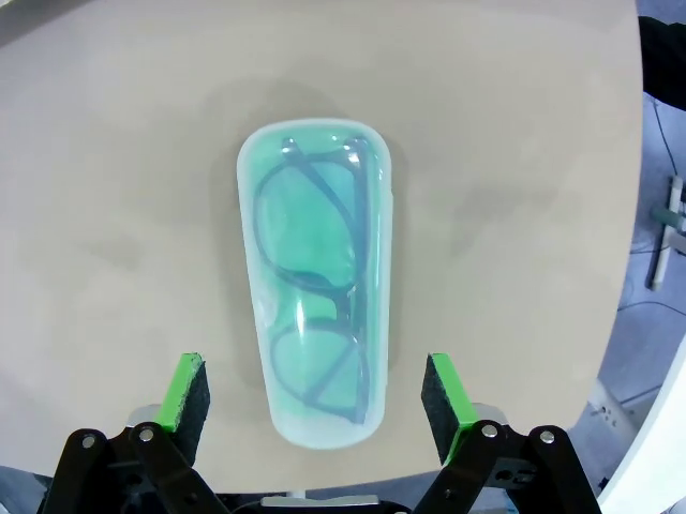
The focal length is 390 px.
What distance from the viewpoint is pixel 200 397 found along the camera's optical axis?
11.9cm

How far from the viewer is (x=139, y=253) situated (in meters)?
0.175

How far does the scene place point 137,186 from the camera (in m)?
0.162

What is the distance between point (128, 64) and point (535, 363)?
288mm

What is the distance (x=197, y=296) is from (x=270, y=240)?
0.058 meters

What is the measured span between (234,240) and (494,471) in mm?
145

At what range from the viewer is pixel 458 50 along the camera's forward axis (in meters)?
0.152

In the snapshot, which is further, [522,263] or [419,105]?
[522,263]

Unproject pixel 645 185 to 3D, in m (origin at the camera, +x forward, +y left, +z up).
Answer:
(1.139, -1.157, 0.302)

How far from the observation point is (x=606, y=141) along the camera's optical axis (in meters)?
0.175

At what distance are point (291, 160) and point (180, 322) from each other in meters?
0.107

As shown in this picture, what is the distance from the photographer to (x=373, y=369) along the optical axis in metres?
0.180

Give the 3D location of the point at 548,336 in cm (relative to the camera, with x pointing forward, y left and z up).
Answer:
(22.3, -13.2, -4.6)

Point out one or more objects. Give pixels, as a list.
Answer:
- mint-green clear case (315, 278)

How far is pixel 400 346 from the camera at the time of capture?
0.211m

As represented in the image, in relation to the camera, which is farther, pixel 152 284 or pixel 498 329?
pixel 498 329

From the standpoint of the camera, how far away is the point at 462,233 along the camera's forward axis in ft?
0.617

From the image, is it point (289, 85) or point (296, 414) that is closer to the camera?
point (289, 85)
